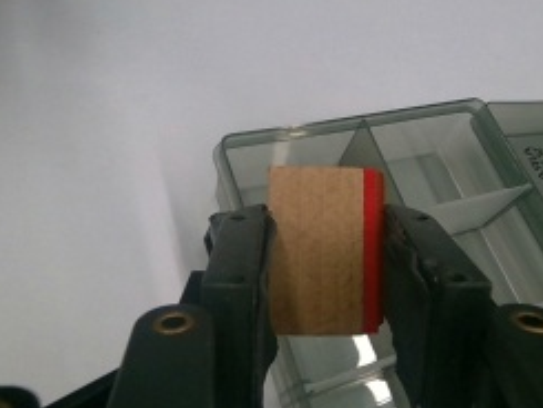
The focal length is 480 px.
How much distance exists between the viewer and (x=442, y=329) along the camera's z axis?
2.63 inches

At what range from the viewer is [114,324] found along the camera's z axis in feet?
0.62

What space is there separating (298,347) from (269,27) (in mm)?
183

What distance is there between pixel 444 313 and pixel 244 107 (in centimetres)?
19.9

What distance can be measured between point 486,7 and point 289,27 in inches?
5.97

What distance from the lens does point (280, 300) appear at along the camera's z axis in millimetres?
89

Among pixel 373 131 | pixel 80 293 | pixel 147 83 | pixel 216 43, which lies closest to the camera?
pixel 80 293

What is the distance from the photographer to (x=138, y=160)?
22.4 cm

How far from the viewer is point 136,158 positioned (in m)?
0.22

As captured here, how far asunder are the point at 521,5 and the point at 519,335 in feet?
1.17

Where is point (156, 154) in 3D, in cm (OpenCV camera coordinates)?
(-5.4, -2.3, 22.8)

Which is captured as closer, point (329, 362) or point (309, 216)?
point (309, 216)

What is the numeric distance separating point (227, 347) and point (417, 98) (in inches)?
9.60

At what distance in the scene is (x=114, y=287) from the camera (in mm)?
195

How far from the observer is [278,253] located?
88 mm

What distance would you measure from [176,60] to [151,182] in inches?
2.96

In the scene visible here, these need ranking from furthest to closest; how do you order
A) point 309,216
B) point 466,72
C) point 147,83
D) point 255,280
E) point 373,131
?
point 466,72, point 147,83, point 373,131, point 309,216, point 255,280

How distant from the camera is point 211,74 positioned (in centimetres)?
25.7

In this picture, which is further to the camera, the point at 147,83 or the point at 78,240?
the point at 147,83

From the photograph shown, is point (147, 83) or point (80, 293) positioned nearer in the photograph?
point (80, 293)

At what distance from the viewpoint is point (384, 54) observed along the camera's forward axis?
11.42 inches

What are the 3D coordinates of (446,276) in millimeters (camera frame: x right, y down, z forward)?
(25, 10, 69)

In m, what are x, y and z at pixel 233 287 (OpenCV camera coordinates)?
(-0.005, 0.011, 0.065)
